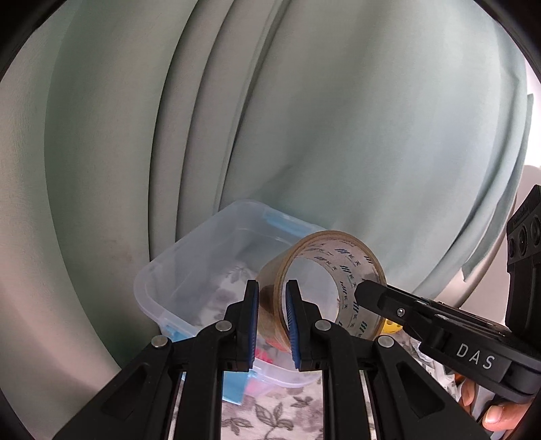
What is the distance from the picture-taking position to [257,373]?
143 millimetres

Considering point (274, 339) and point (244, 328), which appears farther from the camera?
point (274, 339)

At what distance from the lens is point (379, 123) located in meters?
0.26

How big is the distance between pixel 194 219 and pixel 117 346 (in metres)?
0.27

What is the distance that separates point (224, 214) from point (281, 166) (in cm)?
13.7

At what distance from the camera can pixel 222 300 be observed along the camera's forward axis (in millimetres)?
390

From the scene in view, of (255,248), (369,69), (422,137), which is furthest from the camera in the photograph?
(255,248)

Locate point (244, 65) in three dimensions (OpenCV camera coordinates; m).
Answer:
(-0.033, -0.231, 0.219)

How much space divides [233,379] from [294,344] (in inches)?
4.98

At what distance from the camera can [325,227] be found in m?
0.40

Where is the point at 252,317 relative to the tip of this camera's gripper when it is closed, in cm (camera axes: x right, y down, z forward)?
(-0.7, 0.3, -4.2)

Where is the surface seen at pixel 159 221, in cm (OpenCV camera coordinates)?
(-15.9, -1.6, 27.6)

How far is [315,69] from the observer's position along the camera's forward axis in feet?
0.84

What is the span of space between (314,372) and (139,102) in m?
0.29

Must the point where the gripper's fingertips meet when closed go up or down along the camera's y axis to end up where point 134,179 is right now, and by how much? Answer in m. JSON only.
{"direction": "up", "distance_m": 0.094}

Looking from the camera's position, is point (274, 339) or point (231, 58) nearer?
point (274, 339)

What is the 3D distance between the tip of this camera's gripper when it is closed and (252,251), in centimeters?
33.5

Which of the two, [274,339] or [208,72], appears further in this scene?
[208,72]

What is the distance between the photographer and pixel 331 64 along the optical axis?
0.804 ft

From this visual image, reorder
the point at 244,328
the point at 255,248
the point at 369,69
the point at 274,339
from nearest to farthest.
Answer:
the point at 244,328 < the point at 274,339 < the point at 369,69 < the point at 255,248

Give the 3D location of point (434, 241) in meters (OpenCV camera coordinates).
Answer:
(0.333, 0.017, 0.317)

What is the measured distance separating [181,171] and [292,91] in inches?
8.63

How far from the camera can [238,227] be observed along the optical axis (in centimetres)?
41.5

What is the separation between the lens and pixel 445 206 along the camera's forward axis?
11.17 inches

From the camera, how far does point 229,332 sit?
7.4cm

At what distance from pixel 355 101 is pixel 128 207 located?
35.3 cm

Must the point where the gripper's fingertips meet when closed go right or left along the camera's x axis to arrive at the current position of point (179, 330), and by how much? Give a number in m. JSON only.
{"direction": "left", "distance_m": 0.078}
